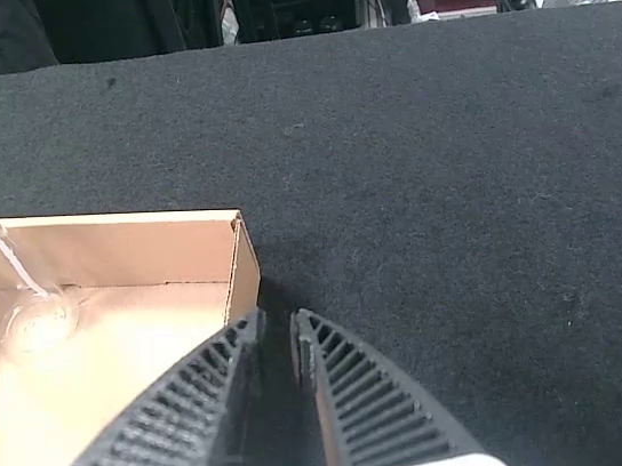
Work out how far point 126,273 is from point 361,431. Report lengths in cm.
about 21.2 centimeters
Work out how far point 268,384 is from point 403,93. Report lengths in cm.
about 21.8 centimeters
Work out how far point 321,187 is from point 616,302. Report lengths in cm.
about 16.8 centimeters
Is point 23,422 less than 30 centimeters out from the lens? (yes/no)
yes
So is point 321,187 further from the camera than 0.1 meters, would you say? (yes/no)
yes
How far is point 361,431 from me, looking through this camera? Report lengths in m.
about 0.095 meters
